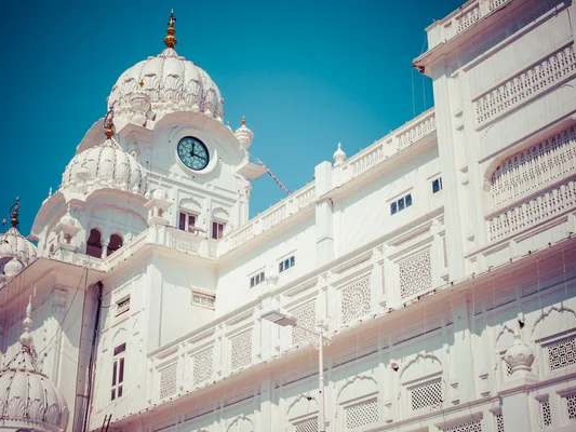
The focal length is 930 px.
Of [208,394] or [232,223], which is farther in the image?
[232,223]

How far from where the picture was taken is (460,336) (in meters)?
18.1

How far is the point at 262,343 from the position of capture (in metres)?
23.3

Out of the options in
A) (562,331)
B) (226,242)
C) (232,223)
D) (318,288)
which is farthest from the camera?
(232,223)

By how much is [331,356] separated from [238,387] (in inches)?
143

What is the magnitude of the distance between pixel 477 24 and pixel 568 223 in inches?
209

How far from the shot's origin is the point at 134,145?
36.2 m

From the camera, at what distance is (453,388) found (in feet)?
59.2

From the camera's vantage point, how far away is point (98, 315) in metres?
31.2

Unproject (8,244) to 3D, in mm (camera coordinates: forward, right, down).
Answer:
(38908, -11795, 1207)

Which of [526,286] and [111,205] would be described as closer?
[526,286]

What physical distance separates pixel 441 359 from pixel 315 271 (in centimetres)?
484

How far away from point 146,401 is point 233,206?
1174cm

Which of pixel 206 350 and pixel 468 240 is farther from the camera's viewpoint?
pixel 206 350

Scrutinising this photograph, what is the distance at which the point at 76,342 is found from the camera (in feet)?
99.6

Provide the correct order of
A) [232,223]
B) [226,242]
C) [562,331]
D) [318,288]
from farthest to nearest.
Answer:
[232,223] → [226,242] → [318,288] → [562,331]

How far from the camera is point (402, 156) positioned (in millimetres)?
23651

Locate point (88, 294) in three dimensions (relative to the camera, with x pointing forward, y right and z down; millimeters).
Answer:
(31365, -6784, 2659)

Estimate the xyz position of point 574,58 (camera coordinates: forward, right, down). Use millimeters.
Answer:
(17951, 5522, -3032)

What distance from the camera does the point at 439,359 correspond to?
1854 centimetres

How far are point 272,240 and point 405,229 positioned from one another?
8.76 meters

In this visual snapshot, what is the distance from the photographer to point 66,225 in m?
31.8

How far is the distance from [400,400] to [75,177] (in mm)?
18880
